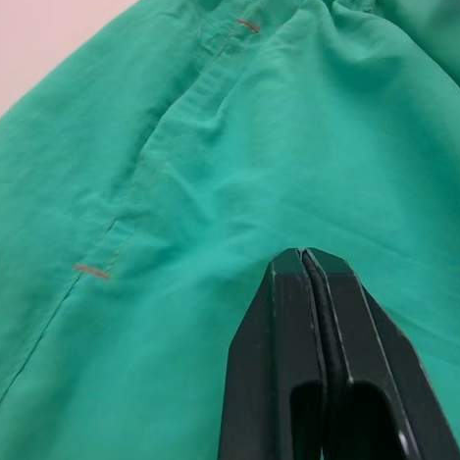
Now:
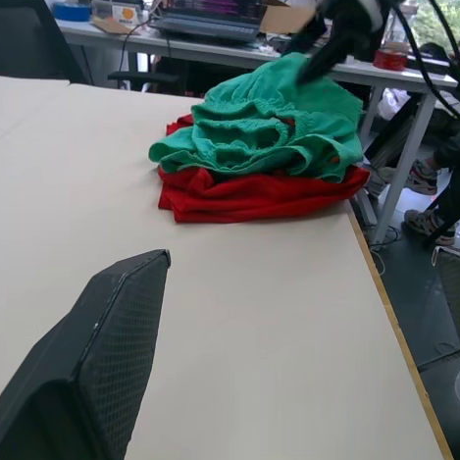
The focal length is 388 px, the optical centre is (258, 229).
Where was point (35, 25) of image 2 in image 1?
out of view
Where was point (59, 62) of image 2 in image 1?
out of view
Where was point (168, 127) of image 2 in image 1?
out of view
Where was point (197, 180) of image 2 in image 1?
out of view
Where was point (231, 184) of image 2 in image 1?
out of view
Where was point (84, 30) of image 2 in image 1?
out of view
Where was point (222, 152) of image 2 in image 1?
out of view
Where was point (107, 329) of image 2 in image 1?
on the gripper
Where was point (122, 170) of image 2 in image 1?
out of view
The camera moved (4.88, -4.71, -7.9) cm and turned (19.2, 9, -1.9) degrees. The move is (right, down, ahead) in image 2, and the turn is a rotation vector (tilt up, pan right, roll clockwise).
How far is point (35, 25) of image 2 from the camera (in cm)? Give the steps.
Same point in image 1: out of view, so can't triangulate
Depth ≈ 94.8 cm
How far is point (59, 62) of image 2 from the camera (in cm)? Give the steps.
Same point in image 1: out of view, so can't triangulate
Depth ≈ 99.2 cm
